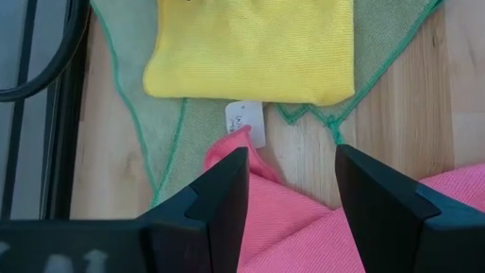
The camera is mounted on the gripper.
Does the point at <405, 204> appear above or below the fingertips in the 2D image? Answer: below
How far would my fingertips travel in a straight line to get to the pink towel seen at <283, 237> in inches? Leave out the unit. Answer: 7.7
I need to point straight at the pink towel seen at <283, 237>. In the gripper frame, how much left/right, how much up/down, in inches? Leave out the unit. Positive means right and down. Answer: [0.3, 6.0]
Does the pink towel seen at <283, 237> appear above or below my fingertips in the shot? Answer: below
